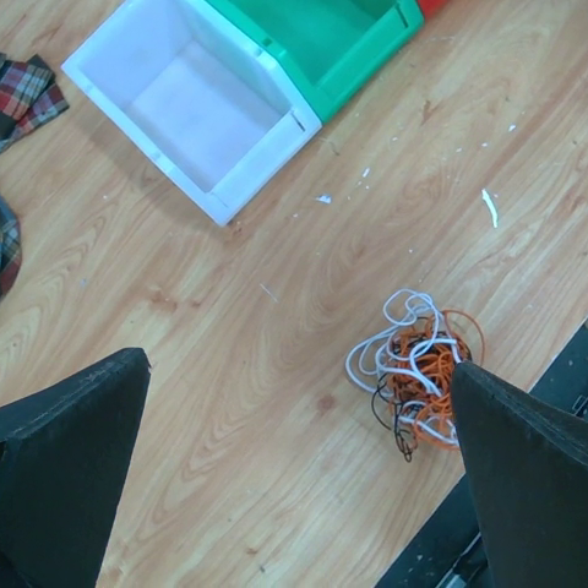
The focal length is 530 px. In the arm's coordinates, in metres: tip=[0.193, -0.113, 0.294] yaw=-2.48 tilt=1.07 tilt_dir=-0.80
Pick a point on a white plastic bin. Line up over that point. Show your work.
White plastic bin: at (201, 98)
Where the gripper would land: (367, 388)
Offset right in the picture ≈ -0.152 m
Offset up in the picture ≈ 0.263 m
Picture right, in the arm's axes = (cos(yaw), sin(yaw)) = (cos(-2.48), sin(-2.48)) = (-0.789, -0.614)
Picture up, in the arm's axes = (-sin(yaw), cos(yaw)) = (0.614, -0.789)
Move = offset right × picture right + offset up × picture up = -0.152 × (-0.789, -0.614) + 0.263 × (0.614, -0.789) = (0.281, -0.114) m
Goal = tip + move = (0.193, -0.113) + (0.281, -0.114) = (0.474, -0.227) m
Length of the move = √(0.281² + (-0.114)²) = 0.303 m
Lined up before moving (within 0.02 m)? 0.303 ≥ 0.02, so no
